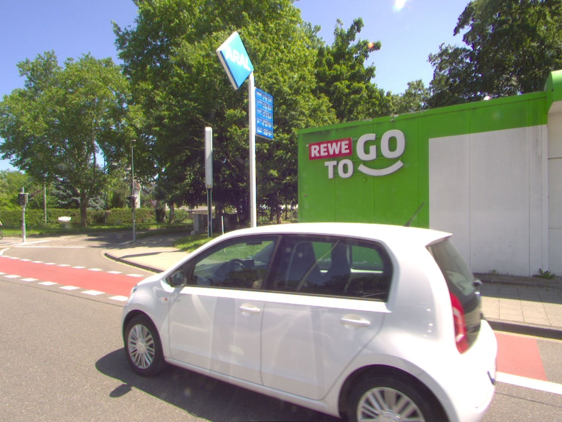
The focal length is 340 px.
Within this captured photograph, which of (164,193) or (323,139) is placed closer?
(323,139)

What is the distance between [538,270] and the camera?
7.28 metres

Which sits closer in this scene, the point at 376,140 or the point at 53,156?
the point at 376,140

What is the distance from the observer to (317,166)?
995 centimetres

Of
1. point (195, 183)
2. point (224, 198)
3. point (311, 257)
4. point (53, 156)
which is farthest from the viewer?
point (53, 156)

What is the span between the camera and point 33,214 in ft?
165

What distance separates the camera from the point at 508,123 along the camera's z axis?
755cm

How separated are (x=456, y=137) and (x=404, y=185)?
1541 mm

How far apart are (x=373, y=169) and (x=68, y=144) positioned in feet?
131

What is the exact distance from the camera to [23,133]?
36.7 metres

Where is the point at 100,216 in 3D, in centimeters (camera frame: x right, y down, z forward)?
(-3015, 80, 5728)

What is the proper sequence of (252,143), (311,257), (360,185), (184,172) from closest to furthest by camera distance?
(311,257), (360,185), (252,143), (184,172)

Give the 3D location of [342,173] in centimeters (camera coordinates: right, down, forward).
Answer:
(169, -98, 943)

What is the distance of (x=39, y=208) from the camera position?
5184 cm

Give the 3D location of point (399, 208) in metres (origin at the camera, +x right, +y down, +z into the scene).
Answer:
(3.01, -0.06, 8.73)

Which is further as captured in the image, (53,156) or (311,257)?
(53,156)

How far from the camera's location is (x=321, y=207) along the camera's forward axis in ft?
32.5

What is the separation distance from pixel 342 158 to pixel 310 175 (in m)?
1.06

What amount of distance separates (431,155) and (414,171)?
52 cm

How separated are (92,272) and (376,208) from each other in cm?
814

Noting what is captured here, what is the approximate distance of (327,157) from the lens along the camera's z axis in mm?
9689

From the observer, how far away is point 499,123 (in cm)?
764

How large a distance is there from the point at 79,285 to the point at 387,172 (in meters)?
7.83
